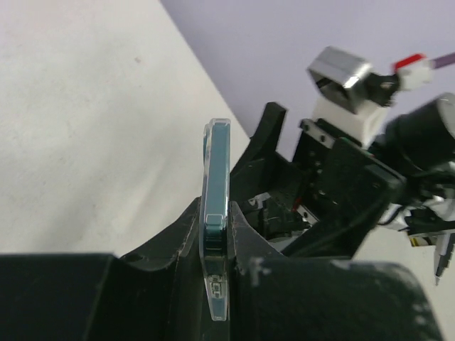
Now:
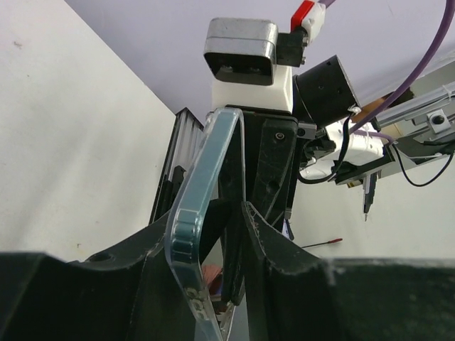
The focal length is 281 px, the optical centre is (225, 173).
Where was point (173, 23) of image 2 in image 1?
[265, 55]
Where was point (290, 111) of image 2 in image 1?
moved
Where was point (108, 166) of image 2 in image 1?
[186, 174]
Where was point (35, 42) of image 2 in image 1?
[150, 59]
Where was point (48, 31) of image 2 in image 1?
[161, 51]
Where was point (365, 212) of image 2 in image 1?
[437, 275]
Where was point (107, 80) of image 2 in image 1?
[199, 98]
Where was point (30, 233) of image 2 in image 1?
[117, 220]
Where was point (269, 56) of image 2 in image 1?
moved
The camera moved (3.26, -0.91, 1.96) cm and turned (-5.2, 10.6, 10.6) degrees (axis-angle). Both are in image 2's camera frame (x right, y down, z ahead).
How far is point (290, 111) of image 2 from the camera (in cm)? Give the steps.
In image 1: it moved, so can't triangulate
Estimated depth ≈ 19.7 cm
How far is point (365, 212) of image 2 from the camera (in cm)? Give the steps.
In image 1: (437, 275)
Lens distortion: small
Without the rotation = (437, 275) rotated by (5.2, -10.6, -10.6) degrees = (372, 207)
Disparity in x = 372 − 365 = 7 px, too small to triangulate
Estimated depth ≈ 72.7 cm
